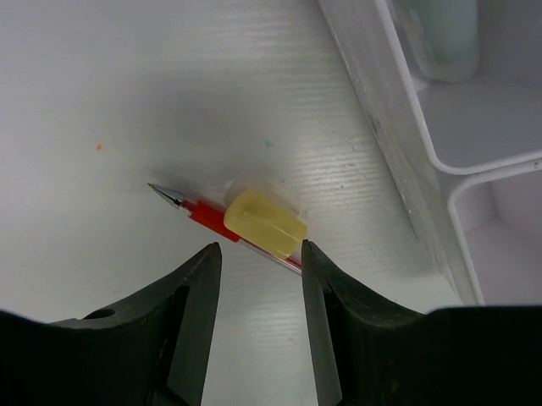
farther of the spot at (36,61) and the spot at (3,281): the spot at (3,281)
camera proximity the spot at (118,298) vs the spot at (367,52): the spot at (367,52)
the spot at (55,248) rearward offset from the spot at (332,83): 2.8 centimeters
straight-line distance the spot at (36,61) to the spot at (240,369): 22.8 centimeters
